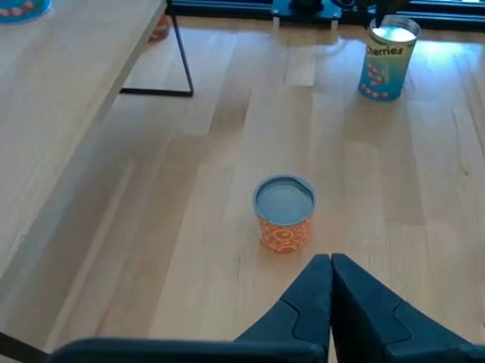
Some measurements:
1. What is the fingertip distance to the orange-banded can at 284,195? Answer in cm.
28
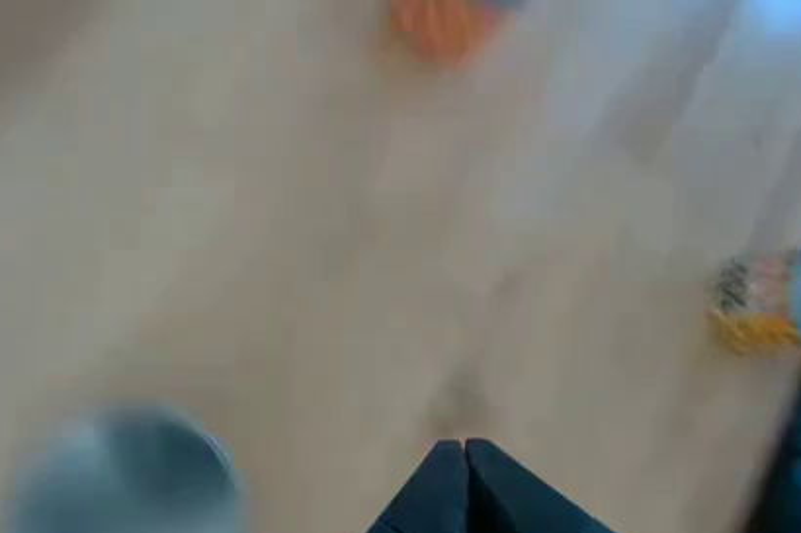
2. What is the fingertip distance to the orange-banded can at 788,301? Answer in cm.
35
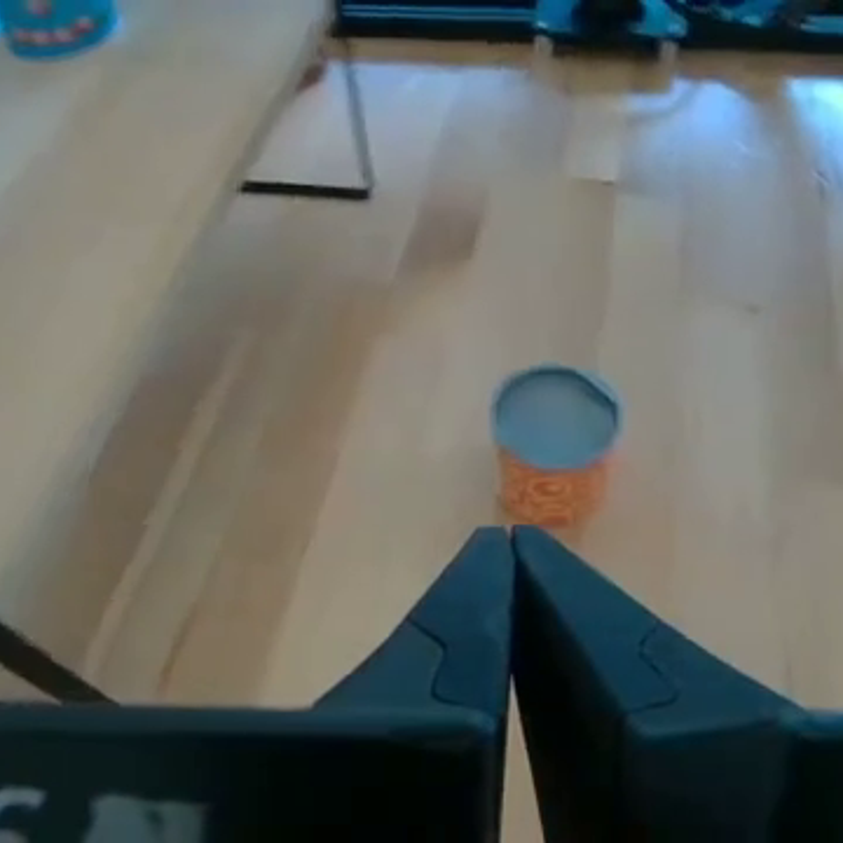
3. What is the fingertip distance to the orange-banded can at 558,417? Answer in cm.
28
